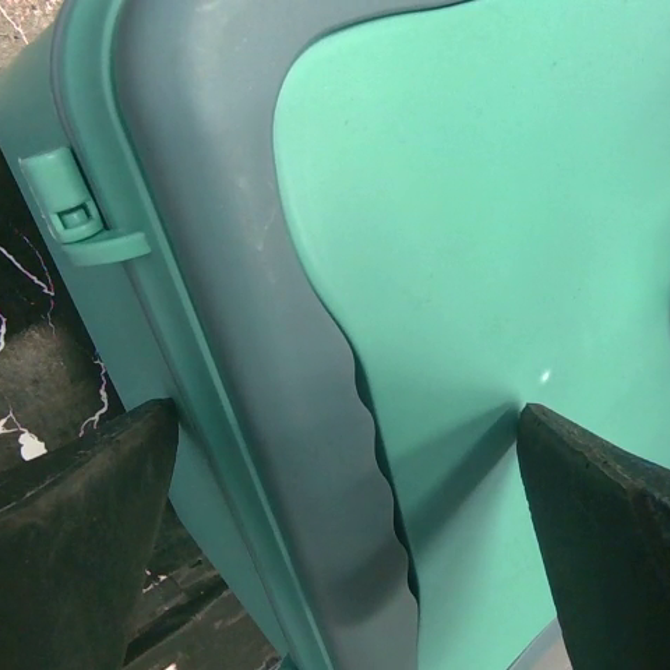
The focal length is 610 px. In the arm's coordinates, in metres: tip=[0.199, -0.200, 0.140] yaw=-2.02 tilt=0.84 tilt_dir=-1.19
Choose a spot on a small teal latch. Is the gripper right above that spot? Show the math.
Small teal latch: pixel (73, 210)
Spot straight below the gripper: (343, 412)
Error right in the image ≈ -0.056 m
Error up in the image ≈ 0.052 m
Image right, in the arm's axes = (cos(yaw), sin(yaw)) = (cos(-2.02), sin(-2.02)) = (-0.434, -0.901)
Image up, in the arm's axes = (-sin(yaw), cos(yaw)) = (0.901, -0.434)
Move = error right × image right + error up × image up = -0.056 × (-0.434, -0.901) + 0.052 × (0.901, -0.434) = (0.071, 0.028) m
Target = tip + move = (0.199, -0.200) + (0.071, 0.028) = (0.270, -0.172) m
Length of the move = √(0.071² + 0.028²) = 0.076 m
Lined up (within 0.02 m)? 0.076 ≥ 0.02, so no
